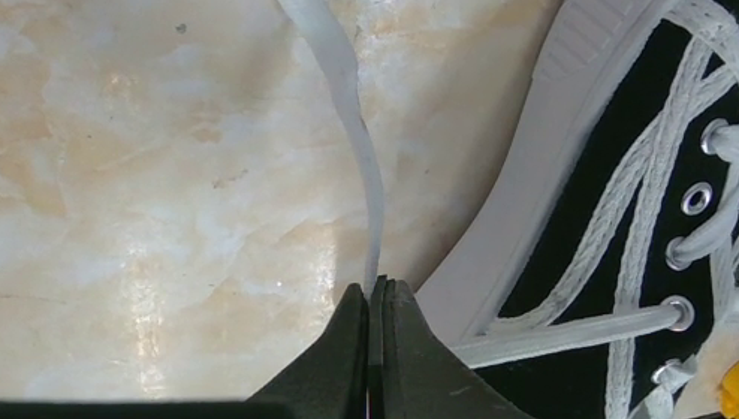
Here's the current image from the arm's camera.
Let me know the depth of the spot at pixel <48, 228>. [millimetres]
171 mm

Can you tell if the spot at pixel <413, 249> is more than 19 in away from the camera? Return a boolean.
false

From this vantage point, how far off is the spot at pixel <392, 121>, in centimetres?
18.4 cm

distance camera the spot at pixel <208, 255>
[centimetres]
19.4 cm

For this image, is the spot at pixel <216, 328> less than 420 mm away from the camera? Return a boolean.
true

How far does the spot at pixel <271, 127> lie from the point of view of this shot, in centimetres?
17.3 cm

